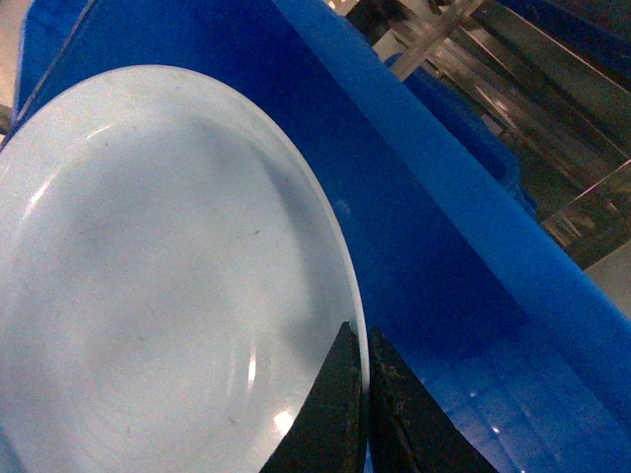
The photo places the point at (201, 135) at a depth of 128 mm.
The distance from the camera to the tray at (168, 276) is 137 mm.
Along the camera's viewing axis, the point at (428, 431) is 67 mm out.
